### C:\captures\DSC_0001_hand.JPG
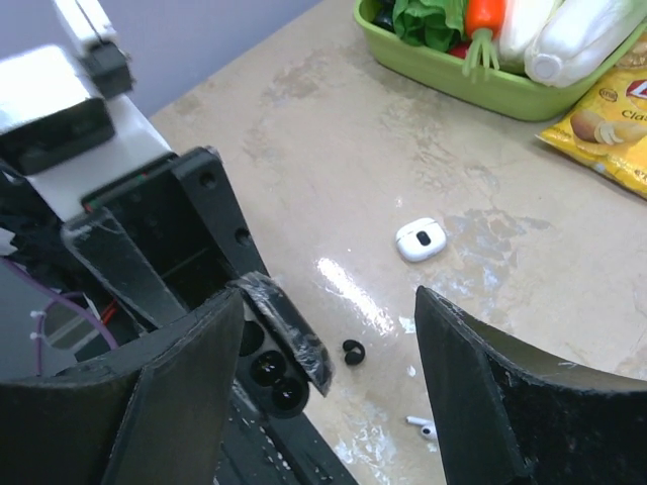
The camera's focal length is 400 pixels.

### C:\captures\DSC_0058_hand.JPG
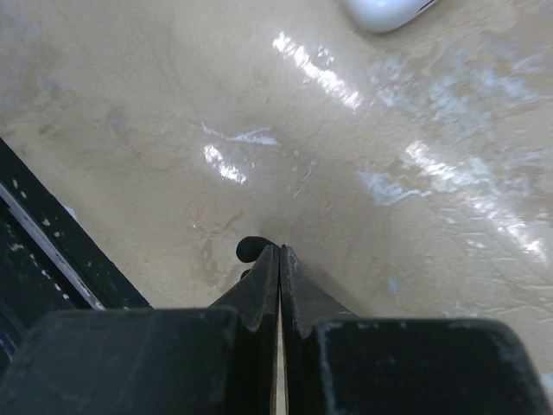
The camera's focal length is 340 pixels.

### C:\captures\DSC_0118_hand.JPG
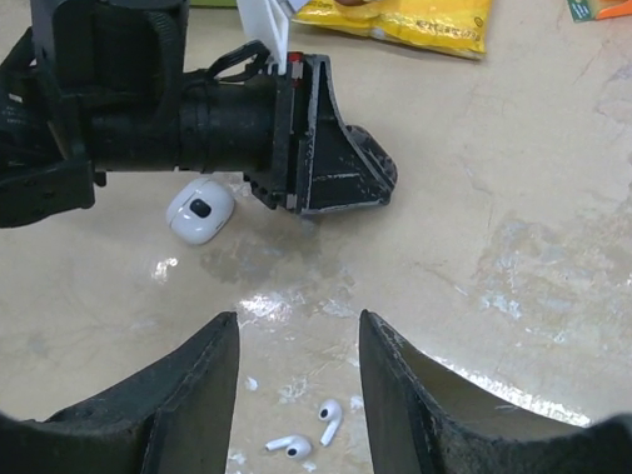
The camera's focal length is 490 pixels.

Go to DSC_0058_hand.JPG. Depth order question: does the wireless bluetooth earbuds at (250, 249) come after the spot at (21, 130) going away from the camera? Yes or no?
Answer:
no
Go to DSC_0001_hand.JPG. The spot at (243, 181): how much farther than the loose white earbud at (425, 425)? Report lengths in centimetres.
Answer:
18.7 centimetres
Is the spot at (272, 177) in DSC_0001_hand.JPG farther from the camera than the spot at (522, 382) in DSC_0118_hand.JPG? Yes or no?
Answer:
yes
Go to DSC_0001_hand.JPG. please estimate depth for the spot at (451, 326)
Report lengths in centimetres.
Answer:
10.2 centimetres
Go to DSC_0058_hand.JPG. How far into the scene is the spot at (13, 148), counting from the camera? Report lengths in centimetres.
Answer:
23.3 centimetres
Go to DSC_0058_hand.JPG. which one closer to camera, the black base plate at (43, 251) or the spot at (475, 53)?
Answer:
the spot at (475, 53)
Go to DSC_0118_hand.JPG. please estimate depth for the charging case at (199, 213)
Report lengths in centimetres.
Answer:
38.9 centimetres
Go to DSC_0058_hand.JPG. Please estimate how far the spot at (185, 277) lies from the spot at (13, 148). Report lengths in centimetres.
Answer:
15.8 centimetres
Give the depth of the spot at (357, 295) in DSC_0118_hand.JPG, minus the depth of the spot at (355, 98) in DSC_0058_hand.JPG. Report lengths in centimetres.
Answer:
20.6 centimetres
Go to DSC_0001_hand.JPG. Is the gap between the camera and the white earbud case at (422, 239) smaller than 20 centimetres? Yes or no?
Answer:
no
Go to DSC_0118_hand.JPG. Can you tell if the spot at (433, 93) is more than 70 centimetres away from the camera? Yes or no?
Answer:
no
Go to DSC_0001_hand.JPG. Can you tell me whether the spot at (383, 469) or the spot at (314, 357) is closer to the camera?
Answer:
the spot at (314, 357)
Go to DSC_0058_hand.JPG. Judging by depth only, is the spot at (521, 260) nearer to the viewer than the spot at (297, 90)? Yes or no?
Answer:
yes
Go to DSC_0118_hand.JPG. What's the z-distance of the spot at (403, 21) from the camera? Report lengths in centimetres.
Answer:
43.4 centimetres
